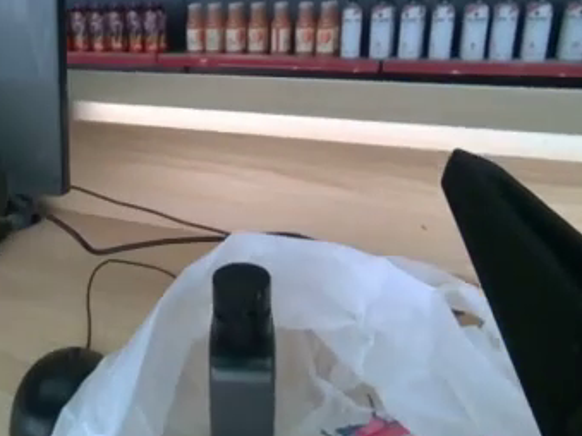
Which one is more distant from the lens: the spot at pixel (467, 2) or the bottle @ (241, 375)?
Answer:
spot at pixel (467, 2)
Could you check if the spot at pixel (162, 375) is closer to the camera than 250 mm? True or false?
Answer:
False.
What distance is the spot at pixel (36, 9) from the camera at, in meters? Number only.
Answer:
0.44
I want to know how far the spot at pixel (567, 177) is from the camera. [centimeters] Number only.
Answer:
52
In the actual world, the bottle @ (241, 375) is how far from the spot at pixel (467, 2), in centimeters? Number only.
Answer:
181
